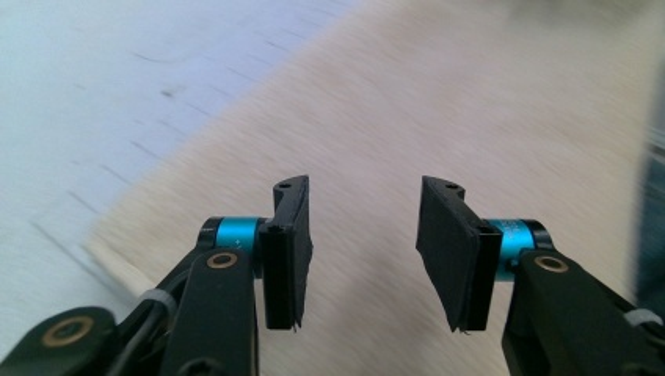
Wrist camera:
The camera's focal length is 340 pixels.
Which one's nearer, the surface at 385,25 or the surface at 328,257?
Measured from the camera, the closer of the surface at 385,25 and the surface at 328,257 is the surface at 328,257.
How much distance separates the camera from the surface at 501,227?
Relative to the camera, the surface at 501,227 sits at a depth of 8.2 centimeters.
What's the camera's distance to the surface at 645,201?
The distance from the camera to the surface at 645,201 comes out to 17.3 centimeters.
